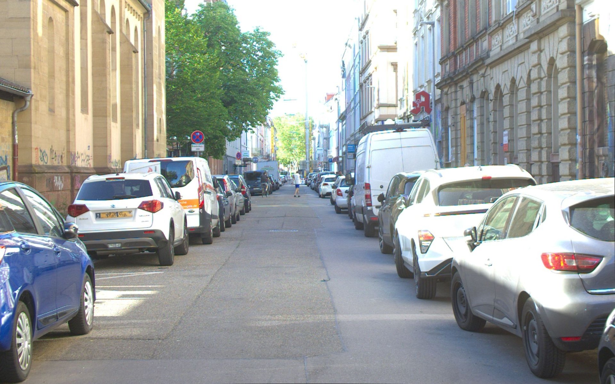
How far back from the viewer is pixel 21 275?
7.95 meters

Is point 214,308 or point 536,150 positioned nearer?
point 214,308

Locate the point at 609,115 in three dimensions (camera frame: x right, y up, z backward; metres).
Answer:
(5.81, 1.38, -20.97)

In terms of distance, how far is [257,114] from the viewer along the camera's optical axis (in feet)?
217

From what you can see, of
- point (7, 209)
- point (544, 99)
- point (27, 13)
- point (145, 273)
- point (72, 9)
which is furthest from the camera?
point (72, 9)

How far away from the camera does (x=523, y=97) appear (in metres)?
28.8

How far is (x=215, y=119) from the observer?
184 feet

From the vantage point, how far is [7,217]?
26.8ft

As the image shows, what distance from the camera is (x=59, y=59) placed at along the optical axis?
96.6 ft

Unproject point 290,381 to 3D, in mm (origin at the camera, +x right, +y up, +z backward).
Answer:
(-109, -1419, -8092)

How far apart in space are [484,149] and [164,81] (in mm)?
19410

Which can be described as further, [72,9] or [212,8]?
[212,8]

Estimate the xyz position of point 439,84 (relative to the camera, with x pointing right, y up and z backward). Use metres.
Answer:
(5.52, 4.23, -45.19)

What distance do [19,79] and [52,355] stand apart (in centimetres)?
1815

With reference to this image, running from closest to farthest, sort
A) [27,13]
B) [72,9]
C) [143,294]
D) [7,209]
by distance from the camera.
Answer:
1. [7,209]
2. [143,294]
3. [27,13]
4. [72,9]

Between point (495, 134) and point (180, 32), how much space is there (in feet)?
86.7

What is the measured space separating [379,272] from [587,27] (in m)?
7.41

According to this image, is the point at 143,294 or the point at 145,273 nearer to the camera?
the point at 143,294

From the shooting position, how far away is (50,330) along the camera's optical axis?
8.89 meters

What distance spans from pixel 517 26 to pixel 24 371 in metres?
23.0

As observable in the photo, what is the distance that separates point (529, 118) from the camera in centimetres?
2744

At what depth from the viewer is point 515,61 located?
29.3 m

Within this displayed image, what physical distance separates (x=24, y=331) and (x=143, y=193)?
10448 mm
